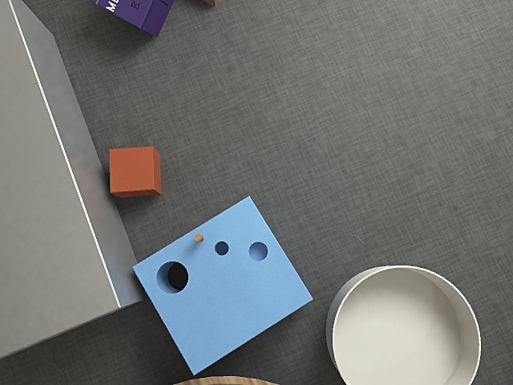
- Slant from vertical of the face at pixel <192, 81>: 90°
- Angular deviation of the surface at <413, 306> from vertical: 90°
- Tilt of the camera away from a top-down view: 8°
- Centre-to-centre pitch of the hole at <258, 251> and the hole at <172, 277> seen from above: 5.7 cm
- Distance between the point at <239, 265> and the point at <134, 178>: 9.4 cm
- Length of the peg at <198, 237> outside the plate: 1.3 cm
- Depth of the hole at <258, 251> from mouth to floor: 0.7 cm
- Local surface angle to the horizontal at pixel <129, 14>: 19°
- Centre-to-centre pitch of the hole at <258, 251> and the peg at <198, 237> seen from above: 3.8 cm
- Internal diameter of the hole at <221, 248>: 0.9 cm
